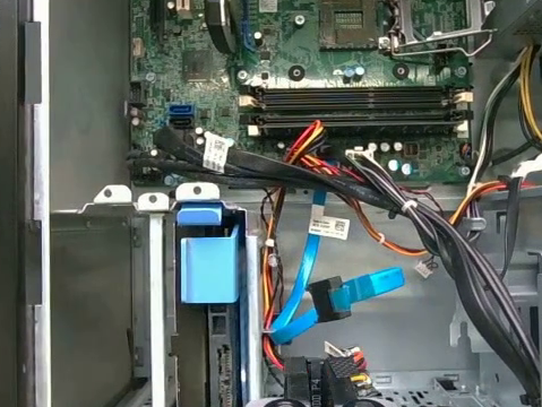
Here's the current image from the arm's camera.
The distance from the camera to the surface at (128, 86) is 0.327 m.
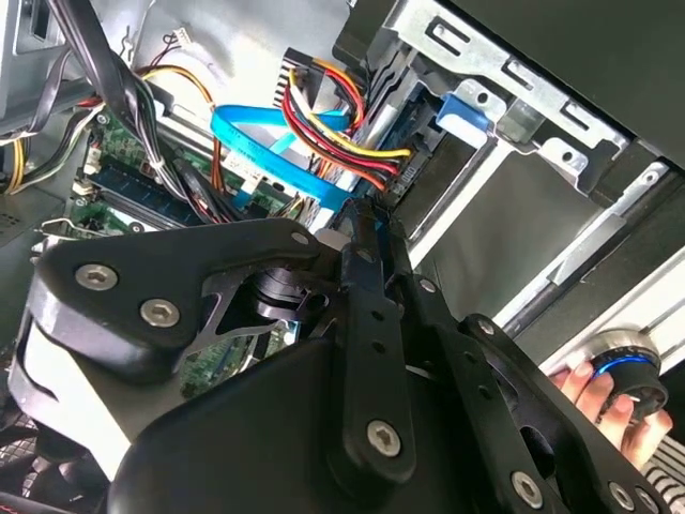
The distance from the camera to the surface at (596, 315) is 0.155 m.
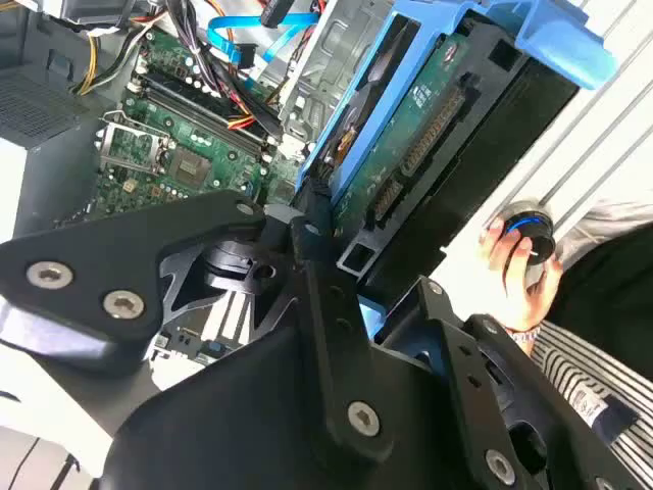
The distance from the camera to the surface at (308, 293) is 0.086 m.
